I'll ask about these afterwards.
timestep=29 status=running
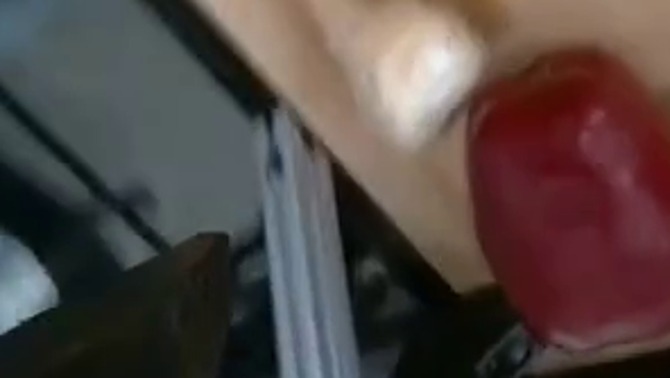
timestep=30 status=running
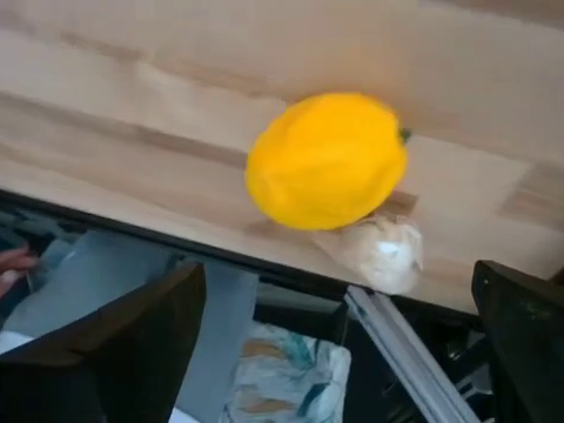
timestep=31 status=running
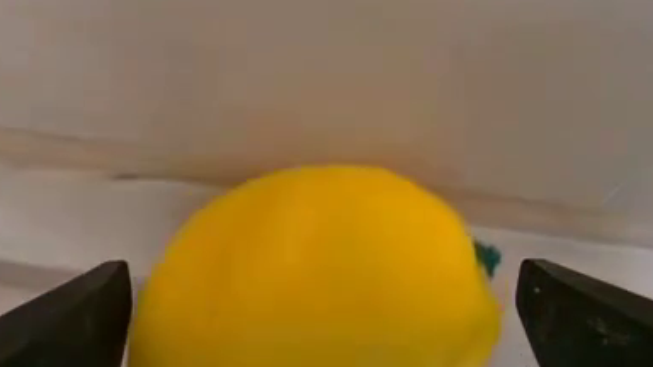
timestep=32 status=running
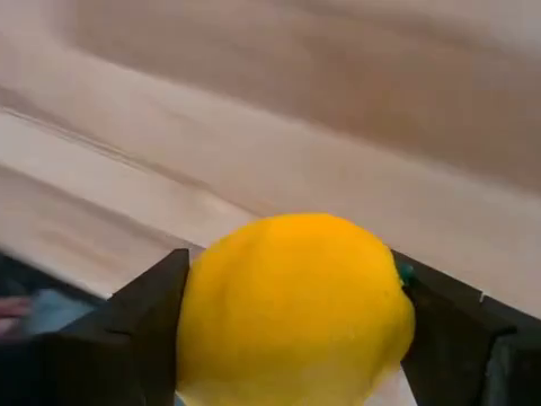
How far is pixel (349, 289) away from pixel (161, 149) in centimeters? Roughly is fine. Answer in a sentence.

It's about 14 cm.

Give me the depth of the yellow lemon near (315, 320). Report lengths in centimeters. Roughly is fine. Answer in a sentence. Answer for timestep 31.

The depth is 8 cm.

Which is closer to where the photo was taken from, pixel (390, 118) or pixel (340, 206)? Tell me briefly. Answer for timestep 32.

Going with pixel (390, 118).

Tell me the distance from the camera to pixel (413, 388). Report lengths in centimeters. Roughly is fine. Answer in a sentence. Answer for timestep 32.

The depth is 8 cm.

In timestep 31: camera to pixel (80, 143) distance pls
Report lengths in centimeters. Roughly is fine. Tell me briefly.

Maybe 11 cm.

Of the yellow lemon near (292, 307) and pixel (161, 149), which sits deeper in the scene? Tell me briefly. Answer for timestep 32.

Pixel (161, 149), by depth.

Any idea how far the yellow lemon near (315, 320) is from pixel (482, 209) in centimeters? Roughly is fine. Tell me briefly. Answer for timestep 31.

Roughly 5 cm.

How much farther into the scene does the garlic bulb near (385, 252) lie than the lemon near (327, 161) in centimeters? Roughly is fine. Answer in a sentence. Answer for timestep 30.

The garlic bulb near (385, 252) sits 4 cm further back.

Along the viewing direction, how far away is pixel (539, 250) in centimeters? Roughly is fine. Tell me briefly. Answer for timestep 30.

Approximately 20 cm.

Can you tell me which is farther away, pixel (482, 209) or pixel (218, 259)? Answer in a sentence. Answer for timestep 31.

Pixel (482, 209) is further.

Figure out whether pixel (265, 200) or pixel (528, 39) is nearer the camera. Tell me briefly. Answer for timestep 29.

Pixel (528, 39).

